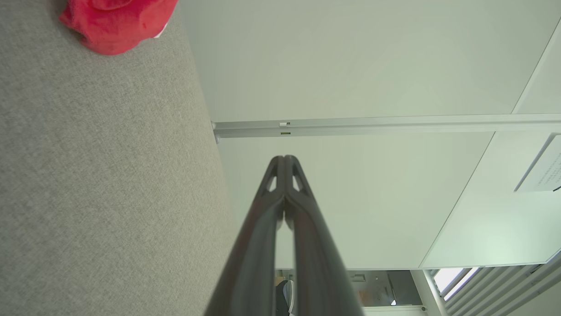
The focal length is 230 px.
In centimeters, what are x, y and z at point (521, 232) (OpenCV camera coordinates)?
(115.3, 35.9, 103.6)

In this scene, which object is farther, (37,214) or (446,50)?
(446,50)

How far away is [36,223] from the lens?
0.11m

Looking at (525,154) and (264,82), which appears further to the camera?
(525,154)

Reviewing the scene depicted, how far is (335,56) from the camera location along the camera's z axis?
0.59 m

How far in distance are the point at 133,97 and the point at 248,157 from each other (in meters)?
0.64

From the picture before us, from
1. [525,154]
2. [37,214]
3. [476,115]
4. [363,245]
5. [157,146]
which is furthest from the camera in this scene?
[363,245]

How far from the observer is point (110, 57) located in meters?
0.16

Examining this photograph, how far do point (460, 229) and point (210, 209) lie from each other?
1180mm

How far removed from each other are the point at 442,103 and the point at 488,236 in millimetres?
834

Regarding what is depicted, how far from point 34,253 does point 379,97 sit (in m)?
0.73

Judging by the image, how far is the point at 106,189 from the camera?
0.16 metres

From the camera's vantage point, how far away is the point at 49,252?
0.12m

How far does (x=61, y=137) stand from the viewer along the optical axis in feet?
0.41

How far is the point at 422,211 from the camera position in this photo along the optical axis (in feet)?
3.14

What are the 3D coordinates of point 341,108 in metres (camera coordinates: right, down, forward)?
(0.190, -0.153, 0.690)

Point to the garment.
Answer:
(117, 17)

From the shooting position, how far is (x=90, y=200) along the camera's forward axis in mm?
144
